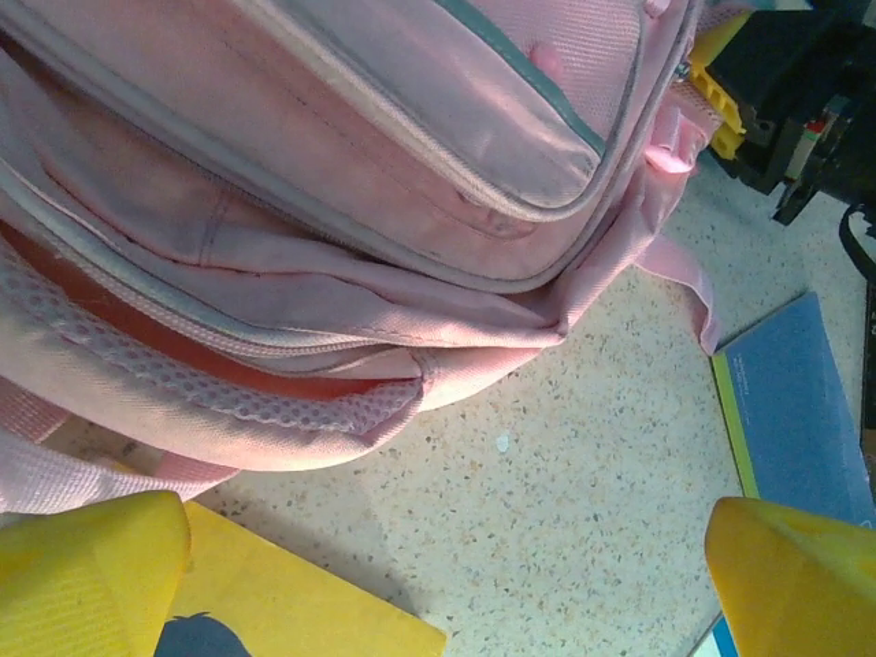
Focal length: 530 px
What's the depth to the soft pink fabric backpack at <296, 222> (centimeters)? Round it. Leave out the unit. 16
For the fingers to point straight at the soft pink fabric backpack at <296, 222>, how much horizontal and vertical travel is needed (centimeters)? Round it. 4 to the left, 3 up
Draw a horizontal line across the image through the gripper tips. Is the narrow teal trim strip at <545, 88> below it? no
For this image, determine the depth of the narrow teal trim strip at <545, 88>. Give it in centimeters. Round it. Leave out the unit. 19
